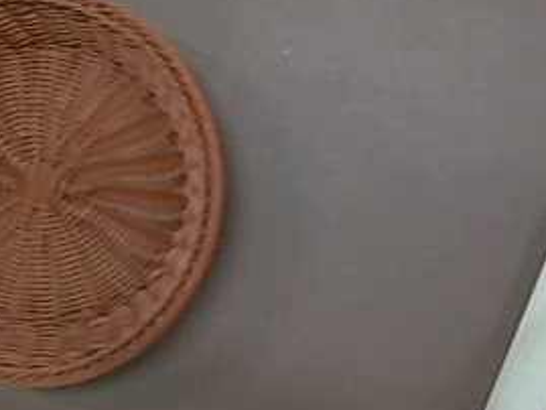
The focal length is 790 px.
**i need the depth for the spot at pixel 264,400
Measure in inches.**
That's 24.1 in.

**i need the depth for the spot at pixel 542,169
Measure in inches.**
That's 23.2 in.

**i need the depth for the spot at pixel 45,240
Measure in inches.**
That's 24.3 in.

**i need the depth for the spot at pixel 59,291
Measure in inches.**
That's 24.3 in.

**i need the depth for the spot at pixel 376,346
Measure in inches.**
That's 23.7 in.

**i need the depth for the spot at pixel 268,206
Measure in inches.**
That's 24.1 in.

